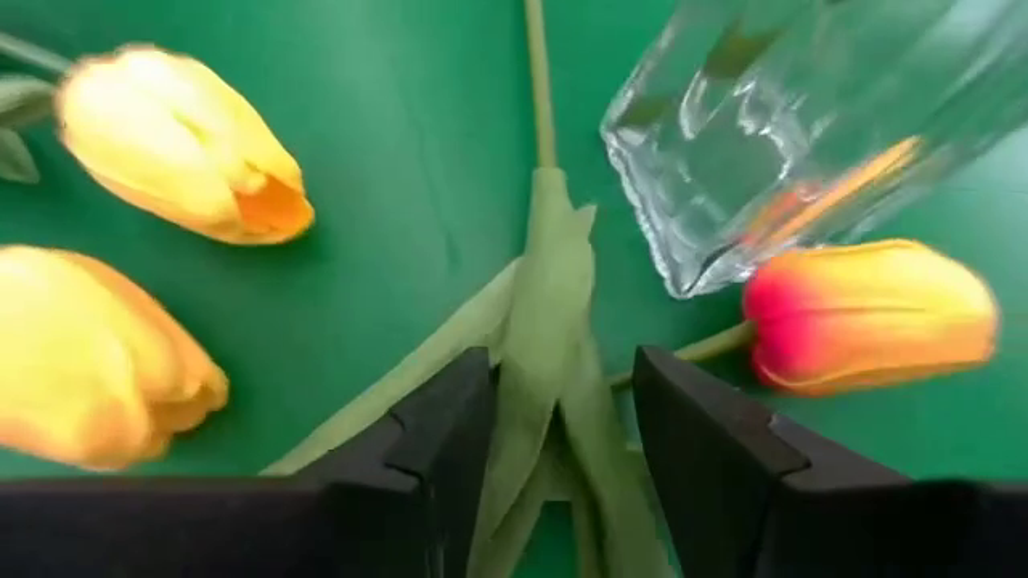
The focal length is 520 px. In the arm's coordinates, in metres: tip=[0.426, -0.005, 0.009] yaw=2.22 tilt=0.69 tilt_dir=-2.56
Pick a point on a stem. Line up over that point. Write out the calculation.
Stem: at (736, 336)
Spot straight below the gripper: (562, 374)
Gap right in the image ~ 0.039 m
Gap up in the image ~ 0.010 m
Image right, in the arm's axes = (cos(yaw), sin(yaw)) = (cos(2.22), sin(2.22)) = (-0.605, 0.797)
Image up, in the arm's axes = (-sin(yaw), cos(yaw)) = (-0.797, -0.605)
Move = gap right * image right + gap up * image up = 0.039 * (-0.605, 0.797) + 0.010 * (-0.797, -0.605) = (-0.032, 0.025) m
Goal = tip + move = (0.426, -0.005) + (-0.032, 0.025) = (0.394, 0.020) m
Length of the move = sqrt((-0.032)**2 + 0.025**2) = 0.041 m
Already lined up (within 0.02 m)? 0.041 >= 0.02, so no
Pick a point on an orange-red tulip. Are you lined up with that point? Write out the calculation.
Orange-red tulip: at (872, 313)
Spot straight below the gripper: (562, 374)
Gap right in the image ~ 0.054 m
Gap up in the image ~ 0.009 m
Image right, in the arm's axes = (cos(yaw), sin(yaw)) = (cos(2.22), sin(2.22)) = (-0.605, 0.797)
Image up, in the arm's axes = (-sin(yaw), cos(yaw)) = (-0.797, -0.605)
Move = gap right * image right + gap up * image up = 0.054 * (-0.605, 0.797) + 0.009 * (-0.797, -0.605) = (-0.040, 0.038) m
Goal = tip + move = (0.426, -0.005) + (-0.040, 0.038) = (0.386, 0.033) m
Length of the move = sqrt((-0.040)**2 + 0.038**2) = 0.055 m
Lined up (within 0.02 m)? 0.055 >= 0.02, so no
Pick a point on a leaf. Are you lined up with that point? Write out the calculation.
Leaf: at (26, 93)
Spot straight below the gripper: (562, 374)
Gap right in the image ~ -0.118 m
Gap up in the image ~ 0.058 m
Image right, in the arm's axes = (cos(yaw), sin(yaw)) = (cos(2.22), sin(2.22)) = (-0.605, 0.797)
Image up, in the arm's axes = (-sin(yaw), cos(yaw)) = (-0.797, -0.605)
Move = gap right * image right + gap up * image up = -0.118 * (-0.605, 0.797) + 0.058 * (-0.797, -0.605) = (0.025, -0.129) m
Goal = tip + move = (0.426, -0.005) + (0.025, -0.129) = (0.451, -0.134) m
Length of the move = sqrt(0.025**2 + (-0.129)**2) = 0.131 m
Lined up (within 0.02 m)? 0.131 >= 0.02, so no
